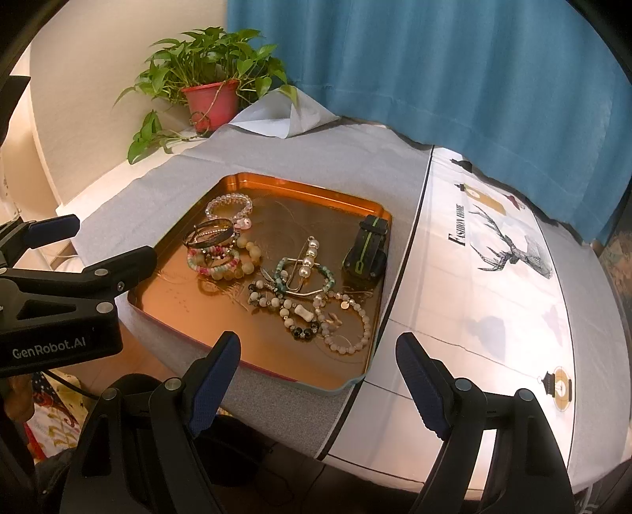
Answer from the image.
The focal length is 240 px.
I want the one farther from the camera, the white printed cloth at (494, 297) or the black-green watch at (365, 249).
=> The white printed cloth
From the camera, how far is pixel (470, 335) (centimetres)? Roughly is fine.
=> 21 cm
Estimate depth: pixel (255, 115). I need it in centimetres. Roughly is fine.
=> 51 cm
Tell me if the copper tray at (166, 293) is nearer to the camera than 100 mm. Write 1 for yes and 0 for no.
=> 0
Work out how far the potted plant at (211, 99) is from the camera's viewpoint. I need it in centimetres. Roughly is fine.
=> 42 cm
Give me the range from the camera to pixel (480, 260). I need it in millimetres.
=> 288 mm
